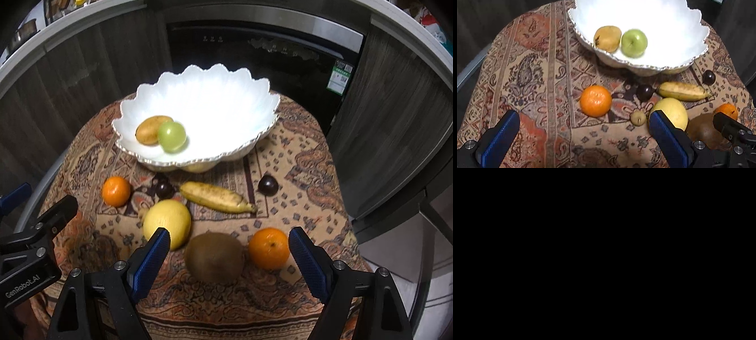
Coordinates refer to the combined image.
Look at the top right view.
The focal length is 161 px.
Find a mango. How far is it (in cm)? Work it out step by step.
Location: (607, 39)
Endpoints: (594, 35), (620, 41)
Span in the image = sqrt((620 - 594)^2 + (41 - 35)^2) = 27 px
Physical span ≈ 4.8 cm
Depth = focal length * physical span / span in the image = 161 * 4.8 / 27 = 28.6 cm
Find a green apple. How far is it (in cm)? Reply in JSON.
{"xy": [634, 42], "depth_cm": 26.0}
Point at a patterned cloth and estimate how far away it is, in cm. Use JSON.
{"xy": [547, 71], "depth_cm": 28.7}
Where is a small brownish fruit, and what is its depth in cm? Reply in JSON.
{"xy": [638, 117], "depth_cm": 20.5}
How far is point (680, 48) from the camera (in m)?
0.286
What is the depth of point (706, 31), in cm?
23.8
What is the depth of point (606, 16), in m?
0.355
